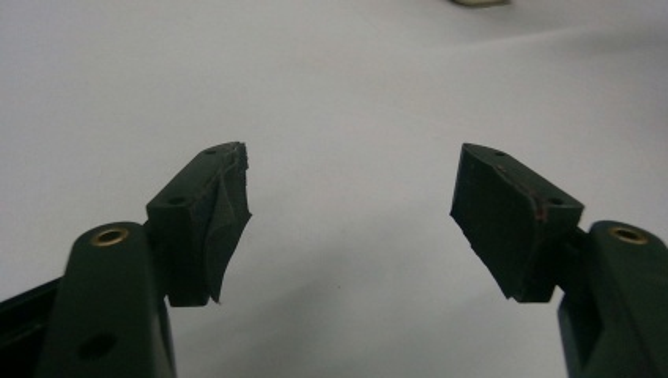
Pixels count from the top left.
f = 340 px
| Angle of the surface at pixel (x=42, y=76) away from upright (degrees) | 90 |
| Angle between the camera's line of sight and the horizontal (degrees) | 51 |
